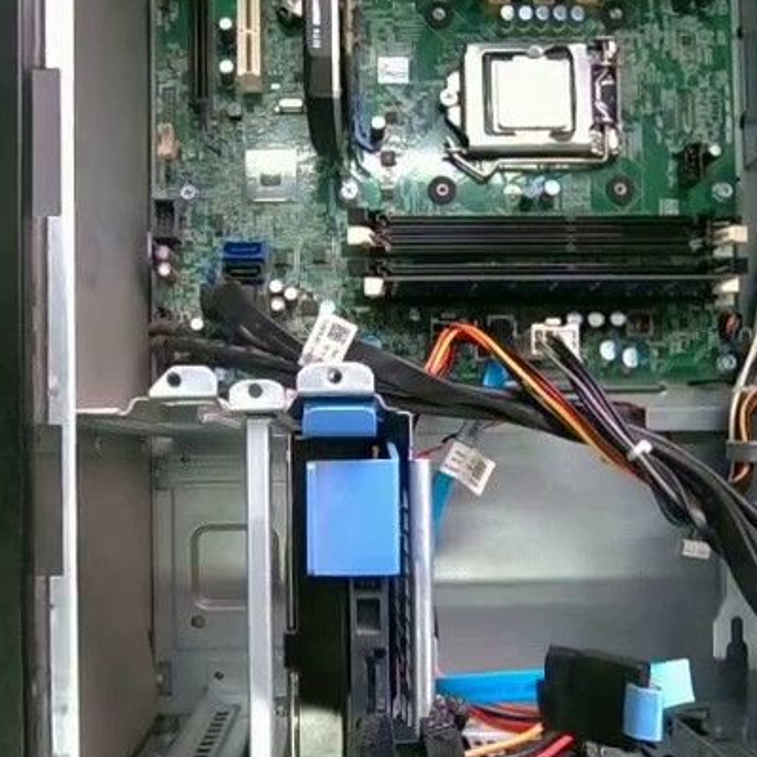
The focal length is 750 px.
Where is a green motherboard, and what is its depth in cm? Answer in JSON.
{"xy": [241, 169], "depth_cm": 30.9}
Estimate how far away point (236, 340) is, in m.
0.26
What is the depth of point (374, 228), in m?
0.30
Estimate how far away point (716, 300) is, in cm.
31.2
